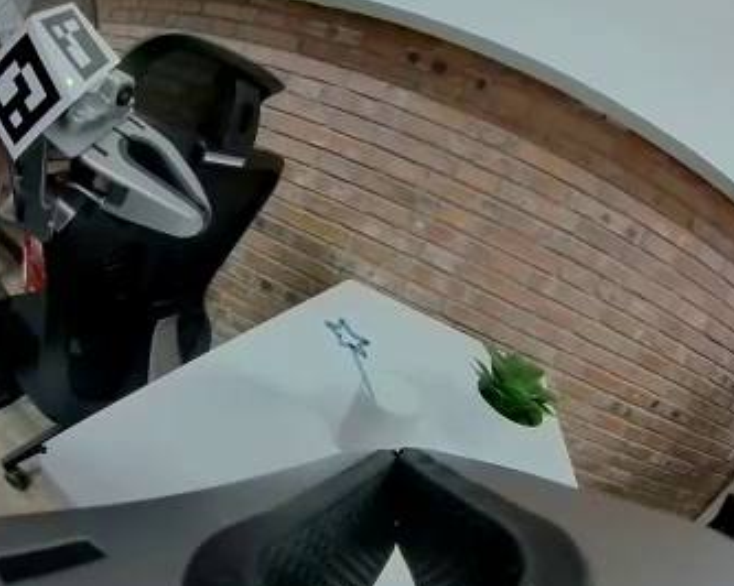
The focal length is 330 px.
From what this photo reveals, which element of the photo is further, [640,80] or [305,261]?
[305,261]

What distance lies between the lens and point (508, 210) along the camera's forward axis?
0.821 meters

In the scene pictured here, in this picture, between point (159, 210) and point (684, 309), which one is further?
point (684, 309)

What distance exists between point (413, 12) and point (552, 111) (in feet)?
1.402

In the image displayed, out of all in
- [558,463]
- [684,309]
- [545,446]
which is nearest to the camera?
[558,463]

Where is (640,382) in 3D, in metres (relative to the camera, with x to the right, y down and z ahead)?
(0.850, 0.284, 0.830)

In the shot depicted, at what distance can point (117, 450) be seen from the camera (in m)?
0.275

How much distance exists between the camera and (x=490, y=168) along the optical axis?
0.807 m

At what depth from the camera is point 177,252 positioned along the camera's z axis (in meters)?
0.687

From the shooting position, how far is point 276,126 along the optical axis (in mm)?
921

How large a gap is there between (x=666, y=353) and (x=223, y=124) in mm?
1274

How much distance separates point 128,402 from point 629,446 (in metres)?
1.357

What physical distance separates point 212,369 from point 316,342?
204 mm

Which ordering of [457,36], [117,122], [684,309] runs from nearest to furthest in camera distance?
[117,122] → [457,36] → [684,309]

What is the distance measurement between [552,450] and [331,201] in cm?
82.0

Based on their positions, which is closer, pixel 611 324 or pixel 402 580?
pixel 402 580

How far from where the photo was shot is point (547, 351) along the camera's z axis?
886 millimetres

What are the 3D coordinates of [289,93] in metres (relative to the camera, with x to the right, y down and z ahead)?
(-0.233, -0.581, 0.886)

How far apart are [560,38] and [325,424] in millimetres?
914

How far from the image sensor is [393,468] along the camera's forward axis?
0.101 m

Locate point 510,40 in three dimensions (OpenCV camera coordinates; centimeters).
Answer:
(31.4, -57.7, 60.8)

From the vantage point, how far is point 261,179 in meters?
0.745

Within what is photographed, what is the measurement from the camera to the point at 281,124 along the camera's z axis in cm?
91.6
